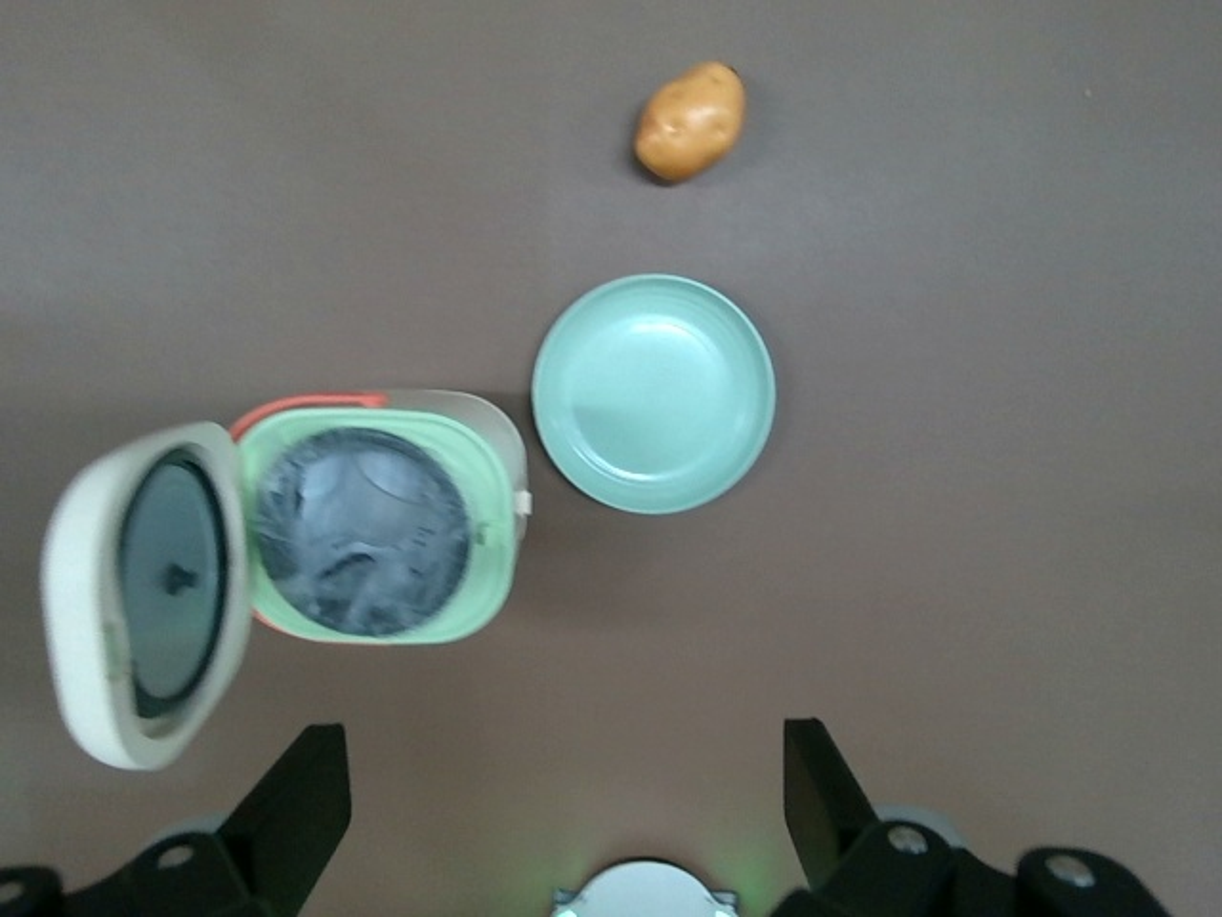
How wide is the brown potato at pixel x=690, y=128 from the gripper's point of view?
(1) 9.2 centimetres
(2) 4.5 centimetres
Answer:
(1)
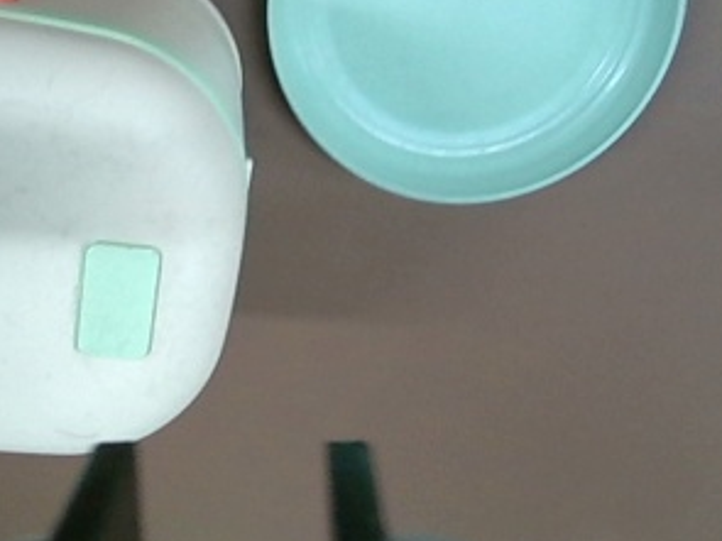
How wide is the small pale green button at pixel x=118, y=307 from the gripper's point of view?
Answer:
2.4 centimetres.
